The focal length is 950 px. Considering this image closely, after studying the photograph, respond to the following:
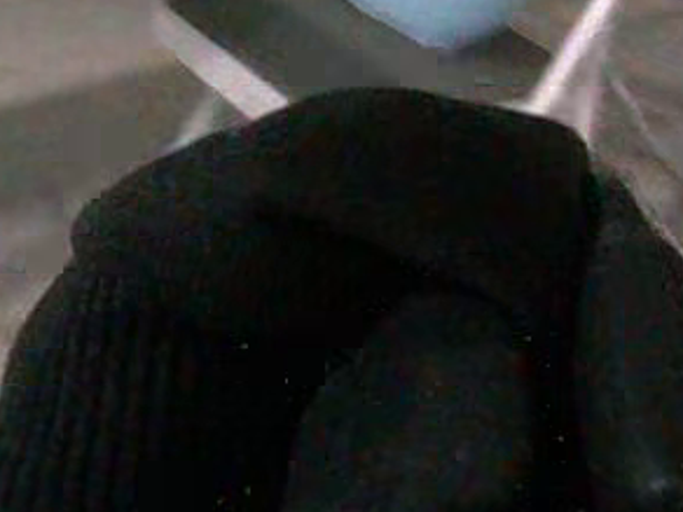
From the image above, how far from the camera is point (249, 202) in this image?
0.07 metres

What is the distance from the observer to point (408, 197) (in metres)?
0.07

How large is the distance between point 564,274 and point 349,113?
0.02 m

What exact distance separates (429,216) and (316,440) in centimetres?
1.8

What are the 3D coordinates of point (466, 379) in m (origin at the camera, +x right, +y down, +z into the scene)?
(0.009, 0.008, 0.065)

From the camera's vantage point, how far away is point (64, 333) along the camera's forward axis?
0.07m

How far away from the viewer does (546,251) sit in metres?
0.07

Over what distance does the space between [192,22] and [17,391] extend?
0.95 m

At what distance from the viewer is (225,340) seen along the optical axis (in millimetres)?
71

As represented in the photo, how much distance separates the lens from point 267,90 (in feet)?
2.93

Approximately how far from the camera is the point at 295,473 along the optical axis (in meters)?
0.07

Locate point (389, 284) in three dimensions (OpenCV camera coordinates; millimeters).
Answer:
(4, 2, 71)

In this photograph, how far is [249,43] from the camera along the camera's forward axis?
0.96 meters

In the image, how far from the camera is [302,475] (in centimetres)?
6.9

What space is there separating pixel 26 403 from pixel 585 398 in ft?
0.13

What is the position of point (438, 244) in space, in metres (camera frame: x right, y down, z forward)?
(0.007, -0.001, 0.070)
